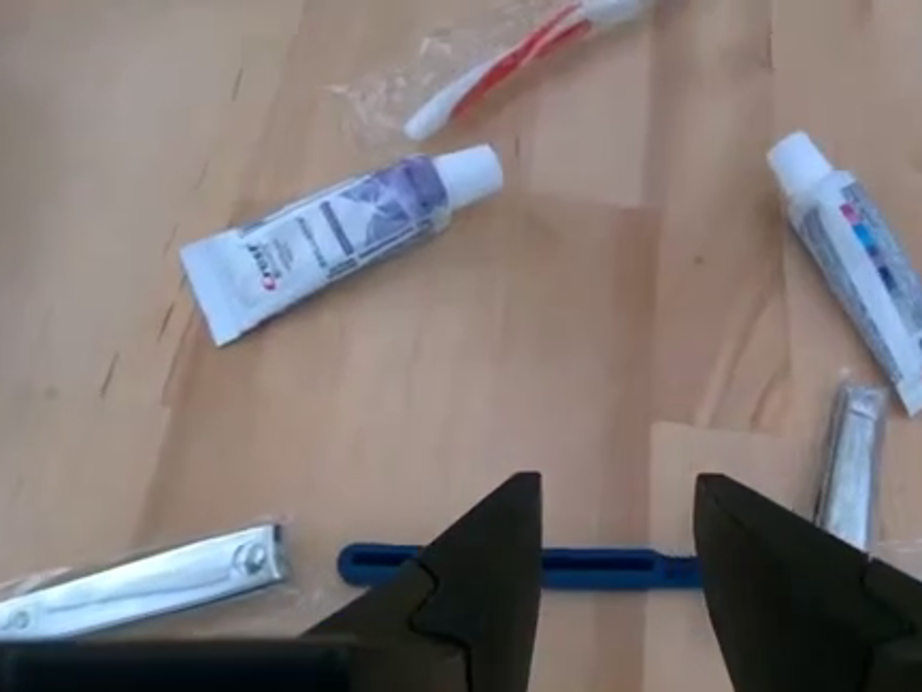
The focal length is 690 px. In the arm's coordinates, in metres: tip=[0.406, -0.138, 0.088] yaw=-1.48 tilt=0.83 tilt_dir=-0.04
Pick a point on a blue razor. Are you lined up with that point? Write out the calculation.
Blue razor: pixel (597, 569)
Where the gripper would land if lowered vertically: (551, 606)
Gap right in the image ≈ 0.012 m
Gap up in the image ≈ 0.009 m
Image right, in the arm's axes = (cos(yaw), sin(yaw)) = (cos(-1.48), sin(-1.48)) = (0.091, -0.996)
Image up, in the arm's axes = (-sin(yaw), cos(yaw)) = (0.996, 0.091)
Move = gap right * image right + gap up * image up = 0.012 * (0.091, -0.996) + 0.009 * (0.996, 0.091) = (0.010, -0.011) m
Goal = tip + move = (0.406, -0.138) + (0.010, -0.011) = (0.416, -0.149) m
Length of the move = sqrt(0.010^2 + (-0.011)^2) = 0.015 m
Lined up (within 0.02 m)? 0.015 < 0.02, so yes
